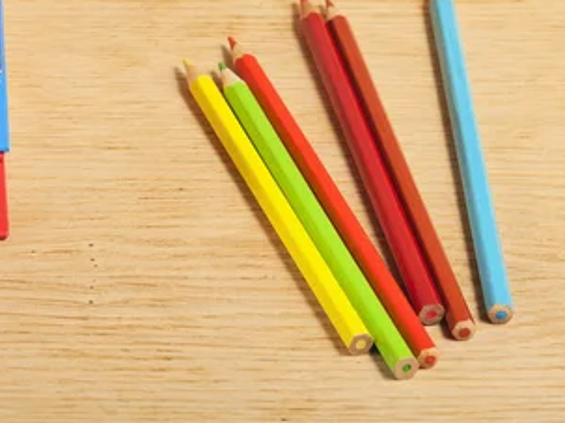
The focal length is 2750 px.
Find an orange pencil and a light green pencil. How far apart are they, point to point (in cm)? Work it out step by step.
Orange pencil: pixel (401, 174), depth ≈ 127.1 cm
Light green pencil: pixel (316, 224), depth ≈ 123.7 cm
Gap across the image ≈ 4.7 cm
Depth gap = 127.1 - 123.7 = 3.4 cm
Total distance = √(gap across the image² + depth gap²) = √(4.7² + 3.4²) = 5.8 cm
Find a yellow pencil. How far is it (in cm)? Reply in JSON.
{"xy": [280, 211], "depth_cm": 124.8}
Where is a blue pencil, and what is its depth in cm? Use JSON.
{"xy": [470, 159], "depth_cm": 128.5}
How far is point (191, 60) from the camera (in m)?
1.353
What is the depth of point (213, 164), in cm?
129.3
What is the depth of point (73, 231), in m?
1.252
